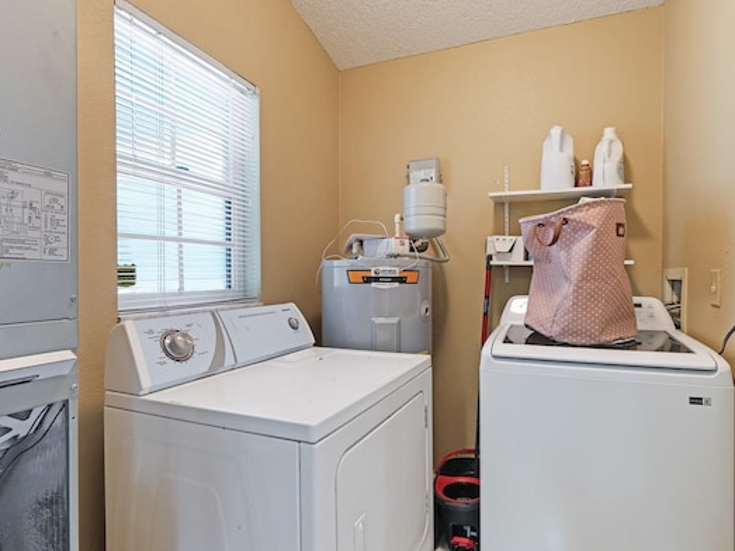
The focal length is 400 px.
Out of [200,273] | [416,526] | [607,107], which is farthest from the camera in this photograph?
[607,107]

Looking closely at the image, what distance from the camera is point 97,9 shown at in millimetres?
1314

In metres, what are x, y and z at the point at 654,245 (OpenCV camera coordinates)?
(1.53, -0.16, 2.04)

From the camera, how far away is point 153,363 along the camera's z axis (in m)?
1.17

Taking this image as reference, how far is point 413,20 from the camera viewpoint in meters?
2.27

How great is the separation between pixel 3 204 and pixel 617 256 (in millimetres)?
1593

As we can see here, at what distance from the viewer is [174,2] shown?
158 cm

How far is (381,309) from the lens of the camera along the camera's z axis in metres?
1.92

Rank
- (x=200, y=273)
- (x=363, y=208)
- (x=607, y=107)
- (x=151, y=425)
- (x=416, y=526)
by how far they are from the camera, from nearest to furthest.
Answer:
(x=151, y=425), (x=416, y=526), (x=200, y=273), (x=607, y=107), (x=363, y=208)

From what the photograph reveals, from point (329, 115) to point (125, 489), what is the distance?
7.43 ft

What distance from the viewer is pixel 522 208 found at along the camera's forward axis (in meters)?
2.29

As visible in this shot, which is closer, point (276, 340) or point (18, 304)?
point (18, 304)

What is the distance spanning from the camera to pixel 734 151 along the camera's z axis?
1183mm

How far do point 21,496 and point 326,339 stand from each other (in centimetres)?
137

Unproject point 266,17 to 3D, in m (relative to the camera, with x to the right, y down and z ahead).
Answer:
(-0.50, -1.29, 2.06)

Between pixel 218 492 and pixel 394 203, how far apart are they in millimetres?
1971

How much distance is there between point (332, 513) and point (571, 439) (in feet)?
2.60

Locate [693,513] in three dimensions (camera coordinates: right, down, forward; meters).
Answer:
(0.96, 0.70, 1.11)

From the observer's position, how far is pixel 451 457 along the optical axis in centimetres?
218

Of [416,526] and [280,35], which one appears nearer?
[416,526]

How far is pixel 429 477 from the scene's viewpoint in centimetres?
149

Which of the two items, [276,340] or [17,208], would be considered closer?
[17,208]

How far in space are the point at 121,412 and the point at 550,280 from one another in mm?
1446
